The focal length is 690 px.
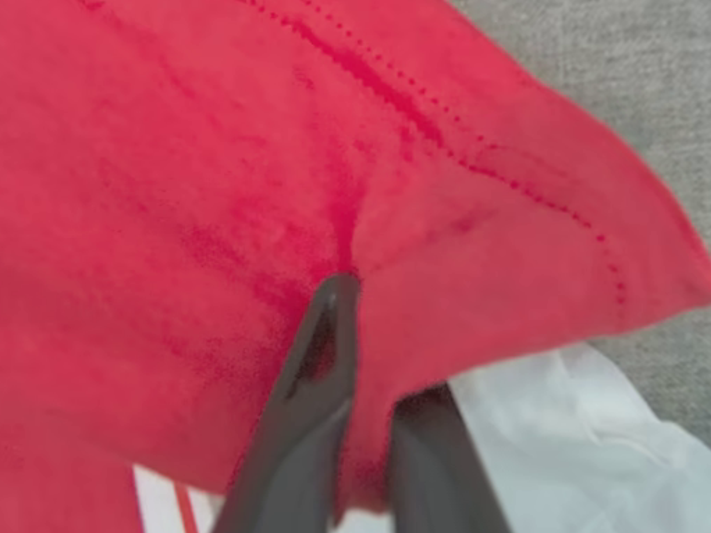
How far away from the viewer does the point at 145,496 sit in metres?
0.148

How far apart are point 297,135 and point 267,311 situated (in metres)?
0.034

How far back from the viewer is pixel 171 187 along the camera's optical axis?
0.130 m

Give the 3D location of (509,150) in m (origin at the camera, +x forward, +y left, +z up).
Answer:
(0.115, -0.026, 0.020)

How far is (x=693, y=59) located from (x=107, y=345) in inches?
4.81

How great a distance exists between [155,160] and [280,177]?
25 mm

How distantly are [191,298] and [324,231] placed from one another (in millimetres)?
31

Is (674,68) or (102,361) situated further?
(102,361)

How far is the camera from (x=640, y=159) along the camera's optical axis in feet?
0.389

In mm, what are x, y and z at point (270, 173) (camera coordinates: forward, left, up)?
(125, 16, 17)

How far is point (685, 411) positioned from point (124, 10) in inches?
5.03

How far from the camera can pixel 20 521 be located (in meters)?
0.157

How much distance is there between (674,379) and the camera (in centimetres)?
12.6

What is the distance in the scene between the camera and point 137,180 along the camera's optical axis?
13.1 cm

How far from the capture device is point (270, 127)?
0.404ft

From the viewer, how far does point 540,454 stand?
123 mm

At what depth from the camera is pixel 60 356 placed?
0.142m

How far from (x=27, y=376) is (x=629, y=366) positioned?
0.121m

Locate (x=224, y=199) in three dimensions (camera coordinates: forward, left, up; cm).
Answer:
(12.9, 2.5, 1.3)
